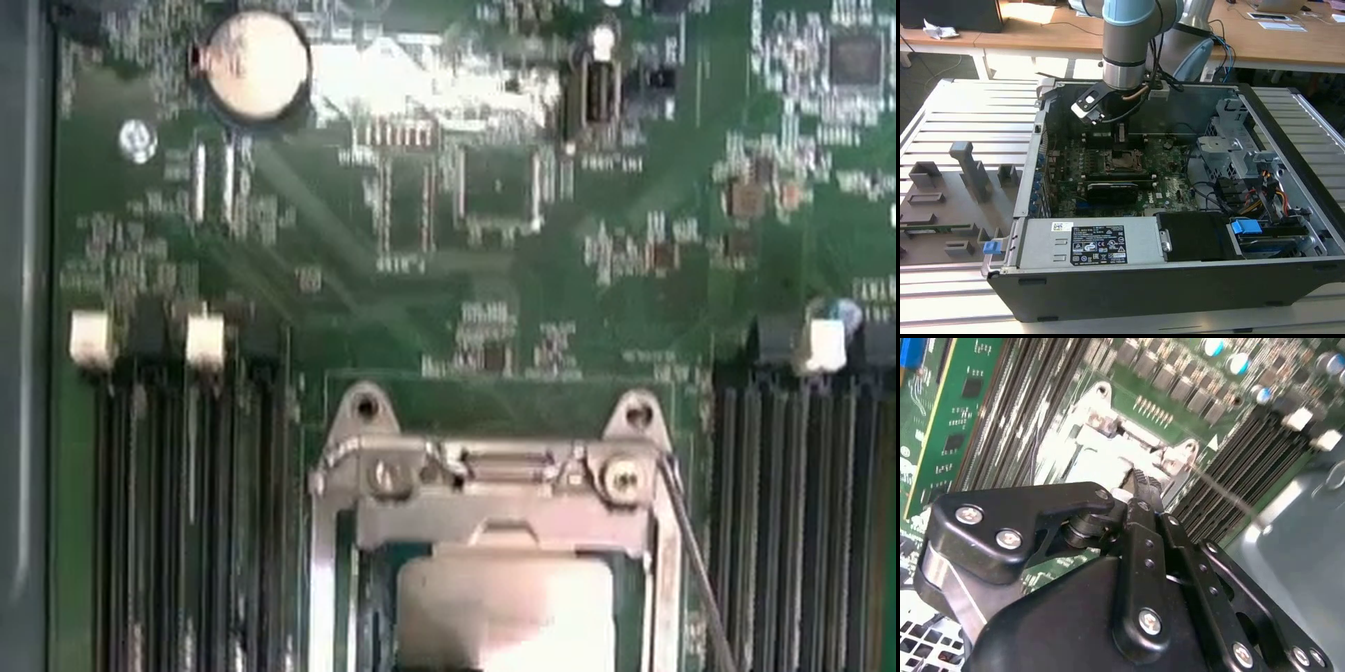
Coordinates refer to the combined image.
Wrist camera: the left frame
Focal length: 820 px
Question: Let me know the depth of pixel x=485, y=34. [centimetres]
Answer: Approx. 17.0 centimeters

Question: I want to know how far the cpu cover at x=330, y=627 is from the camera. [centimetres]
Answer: Approx. 15.9 centimeters

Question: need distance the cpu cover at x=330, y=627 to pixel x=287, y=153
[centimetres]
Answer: Approx. 9.5 centimeters

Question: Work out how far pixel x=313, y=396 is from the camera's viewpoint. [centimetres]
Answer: Approx. 16.3 centimeters

